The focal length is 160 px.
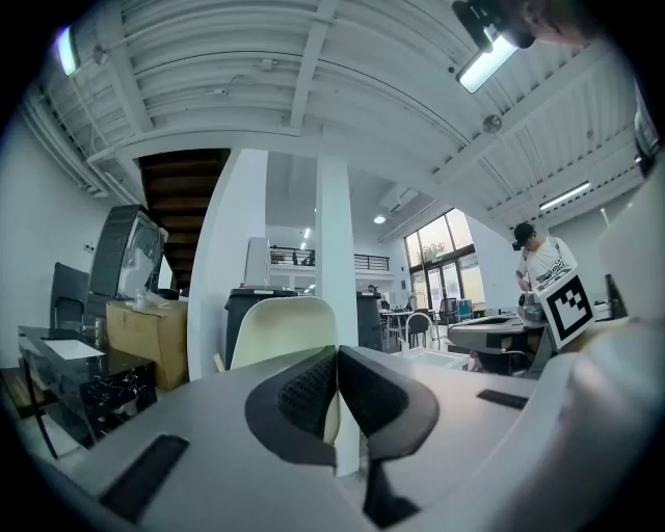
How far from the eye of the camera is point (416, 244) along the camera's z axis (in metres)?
6.242

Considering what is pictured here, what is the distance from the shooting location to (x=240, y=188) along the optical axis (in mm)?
1420

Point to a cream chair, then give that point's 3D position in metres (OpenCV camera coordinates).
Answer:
[277,330], at (-0.051, 0.058, 0.134)

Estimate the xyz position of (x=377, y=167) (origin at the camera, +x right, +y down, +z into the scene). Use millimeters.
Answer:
(494, -1128, 1565)

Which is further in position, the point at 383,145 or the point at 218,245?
the point at 383,145

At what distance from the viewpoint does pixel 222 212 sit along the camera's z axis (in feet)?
3.572

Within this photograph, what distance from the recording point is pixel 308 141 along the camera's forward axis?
48.75 inches

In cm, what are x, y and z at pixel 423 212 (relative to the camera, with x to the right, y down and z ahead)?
(335.8, -206.8, 525.5)

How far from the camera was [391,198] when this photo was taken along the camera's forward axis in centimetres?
506.5

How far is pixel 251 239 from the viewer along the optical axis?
214.0cm

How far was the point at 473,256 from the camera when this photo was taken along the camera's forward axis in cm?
417.4

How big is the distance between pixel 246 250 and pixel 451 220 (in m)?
6.432

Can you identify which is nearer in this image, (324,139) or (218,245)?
(218,245)

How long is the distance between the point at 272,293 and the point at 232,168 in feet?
3.856

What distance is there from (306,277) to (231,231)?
4782 mm

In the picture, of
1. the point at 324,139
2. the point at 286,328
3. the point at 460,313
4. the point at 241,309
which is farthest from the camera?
the point at 460,313

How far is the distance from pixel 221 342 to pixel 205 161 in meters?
1.902

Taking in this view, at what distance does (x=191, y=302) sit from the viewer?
2.622ft
